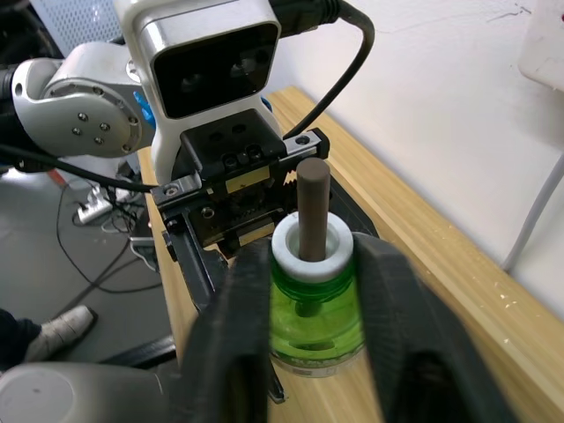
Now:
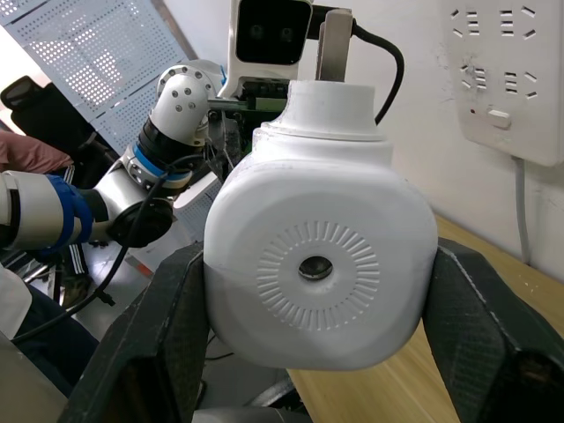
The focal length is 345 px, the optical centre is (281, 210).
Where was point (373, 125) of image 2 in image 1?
moved
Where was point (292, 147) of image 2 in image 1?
moved
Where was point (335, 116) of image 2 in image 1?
moved
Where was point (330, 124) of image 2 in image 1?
moved
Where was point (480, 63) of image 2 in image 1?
out of view
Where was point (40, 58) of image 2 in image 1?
out of view
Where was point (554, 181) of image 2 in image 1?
out of view
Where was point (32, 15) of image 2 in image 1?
out of view
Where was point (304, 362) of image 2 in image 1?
moved
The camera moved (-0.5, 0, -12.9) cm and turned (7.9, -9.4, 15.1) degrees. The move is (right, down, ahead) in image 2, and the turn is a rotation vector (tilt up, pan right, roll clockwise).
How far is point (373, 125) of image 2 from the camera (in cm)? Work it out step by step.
In image 1: it moved, so can't triangulate
Depth ≈ 8.6 cm
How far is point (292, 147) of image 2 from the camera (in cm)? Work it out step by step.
In image 1: it moved, so can't triangulate
Depth ≈ 8.1 cm
